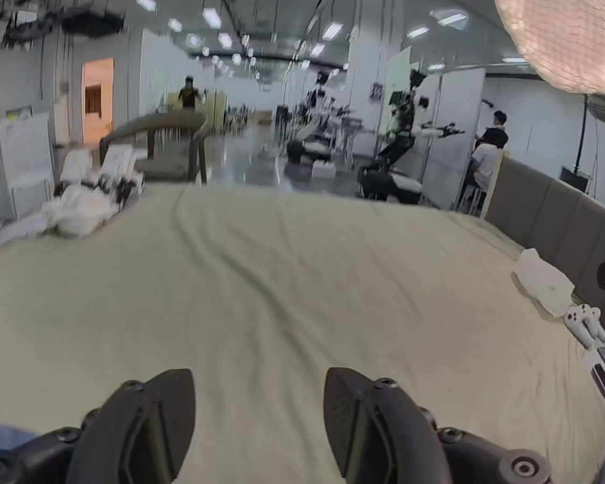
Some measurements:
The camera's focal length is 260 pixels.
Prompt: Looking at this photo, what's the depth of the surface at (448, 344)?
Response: Approx. 0.422 m.

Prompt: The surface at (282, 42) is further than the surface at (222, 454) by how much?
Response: Approx. 5.916 m.

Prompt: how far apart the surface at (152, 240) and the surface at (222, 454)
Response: Approx. 0.482 m.

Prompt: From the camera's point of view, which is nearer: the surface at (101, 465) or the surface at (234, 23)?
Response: The surface at (101, 465).

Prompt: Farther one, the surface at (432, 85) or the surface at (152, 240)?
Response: The surface at (432, 85).

